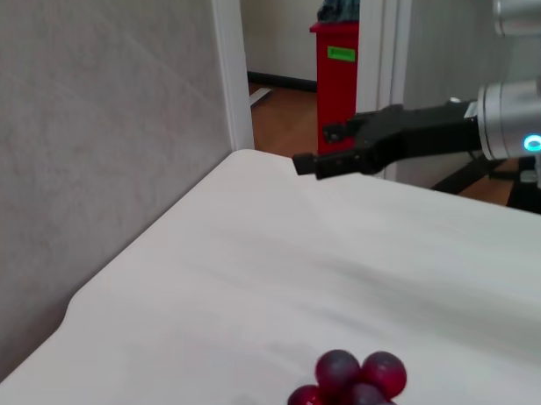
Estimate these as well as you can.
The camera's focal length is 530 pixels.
Query: What's the distance to the white tabletop near [319, 268] from the camera position? Roughly is fine.
Result: 65 cm
Query: How far is the surface at [210, 376] from where the picture was taken? Roughly is fine.
Result: 54 cm
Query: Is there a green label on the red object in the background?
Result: Yes, the red object has a green label on it.
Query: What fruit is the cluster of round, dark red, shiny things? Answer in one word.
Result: Grapes
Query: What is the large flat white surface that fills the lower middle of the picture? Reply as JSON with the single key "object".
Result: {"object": "table"}
Query: Could you work out the distance between the white tabletop near [319, 268] and the surface at [158, 131]? Roughly is fine.
Result: 29 cm
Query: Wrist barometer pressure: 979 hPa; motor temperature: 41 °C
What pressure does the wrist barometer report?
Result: The wrist barometer reports a pressure of 979 hPa.
